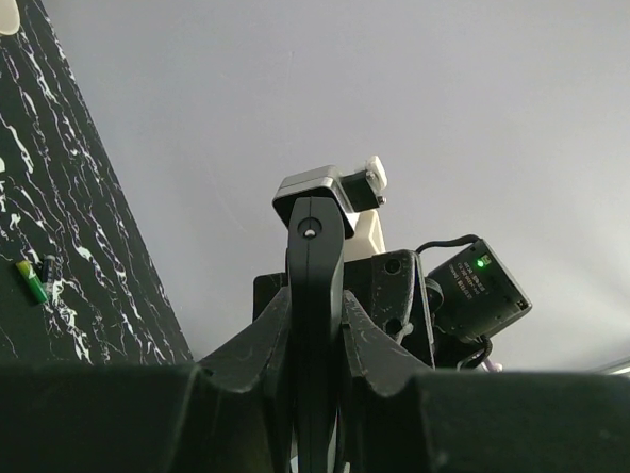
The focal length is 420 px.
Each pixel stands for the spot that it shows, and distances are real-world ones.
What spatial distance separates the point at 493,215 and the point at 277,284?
0.64 meters

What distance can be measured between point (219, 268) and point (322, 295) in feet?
2.29

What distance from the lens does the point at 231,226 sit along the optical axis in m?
0.76

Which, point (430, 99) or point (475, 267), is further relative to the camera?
point (430, 99)

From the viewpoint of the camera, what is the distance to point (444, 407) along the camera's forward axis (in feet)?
0.12

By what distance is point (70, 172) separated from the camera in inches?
20.93

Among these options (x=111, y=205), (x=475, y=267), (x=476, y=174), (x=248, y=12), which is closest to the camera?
(x=475, y=267)

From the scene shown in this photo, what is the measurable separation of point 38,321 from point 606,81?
919 millimetres

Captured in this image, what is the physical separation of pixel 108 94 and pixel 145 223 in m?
0.23

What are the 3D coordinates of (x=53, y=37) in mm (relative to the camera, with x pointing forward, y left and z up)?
(616, 385, 292)

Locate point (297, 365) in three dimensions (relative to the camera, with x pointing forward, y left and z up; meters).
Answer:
(0.105, 0.004, -0.033)

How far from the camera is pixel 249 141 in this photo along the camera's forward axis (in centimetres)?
73.4

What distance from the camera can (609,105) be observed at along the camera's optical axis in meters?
0.73

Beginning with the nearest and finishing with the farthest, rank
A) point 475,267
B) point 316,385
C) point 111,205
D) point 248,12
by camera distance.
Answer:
point 316,385 → point 475,267 → point 111,205 → point 248,12

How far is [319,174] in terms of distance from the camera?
24.8 cm

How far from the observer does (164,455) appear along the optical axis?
33mm

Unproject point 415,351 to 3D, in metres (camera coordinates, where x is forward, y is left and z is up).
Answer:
(0.204, -0.050, -0.057)

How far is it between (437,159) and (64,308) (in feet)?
2.02

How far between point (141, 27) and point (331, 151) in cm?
37.8

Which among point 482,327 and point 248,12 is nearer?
point 482,327

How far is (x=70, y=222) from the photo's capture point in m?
0.49

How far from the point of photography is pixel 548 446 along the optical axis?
3.0 cm
